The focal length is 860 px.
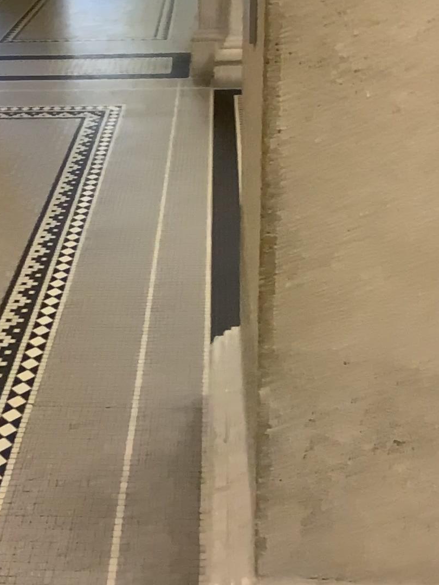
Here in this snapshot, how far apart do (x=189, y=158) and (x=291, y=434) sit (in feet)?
9.20

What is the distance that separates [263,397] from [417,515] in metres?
0.35

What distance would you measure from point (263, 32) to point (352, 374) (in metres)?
0.54

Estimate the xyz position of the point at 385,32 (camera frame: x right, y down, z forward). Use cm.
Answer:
(21, -33, 108)

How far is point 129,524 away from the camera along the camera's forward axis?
6.73 feet

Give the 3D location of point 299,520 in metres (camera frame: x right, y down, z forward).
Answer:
(0.14, 0.39, 1.50)

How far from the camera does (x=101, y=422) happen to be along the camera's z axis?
2.38m

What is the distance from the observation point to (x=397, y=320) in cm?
130

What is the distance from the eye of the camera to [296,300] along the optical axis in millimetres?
1277

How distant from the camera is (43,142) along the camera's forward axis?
4.28 metres

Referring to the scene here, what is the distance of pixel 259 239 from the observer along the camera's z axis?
124cm

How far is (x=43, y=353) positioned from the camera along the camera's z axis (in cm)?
267

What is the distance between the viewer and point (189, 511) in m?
2.10

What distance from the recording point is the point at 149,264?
3188 millimetres

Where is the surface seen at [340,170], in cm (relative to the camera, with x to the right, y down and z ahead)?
(16, -17, 118)
